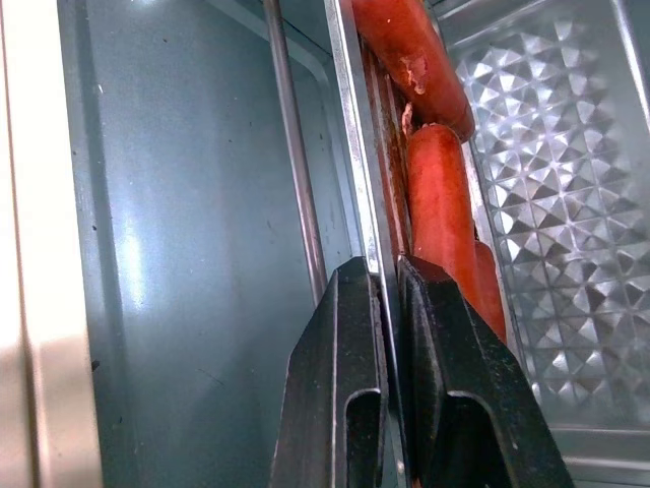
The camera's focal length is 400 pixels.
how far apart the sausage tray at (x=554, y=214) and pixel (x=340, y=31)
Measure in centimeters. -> 15.1 centimeters
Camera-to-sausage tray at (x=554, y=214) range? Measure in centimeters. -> 19.4 centimeters
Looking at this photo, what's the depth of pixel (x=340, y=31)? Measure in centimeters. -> 9.6 centimeters
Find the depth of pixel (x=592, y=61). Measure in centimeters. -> 18.7 centimeters
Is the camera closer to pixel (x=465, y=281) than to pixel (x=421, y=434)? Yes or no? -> no
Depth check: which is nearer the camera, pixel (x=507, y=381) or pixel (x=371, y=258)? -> pixel (x=507, y=381)
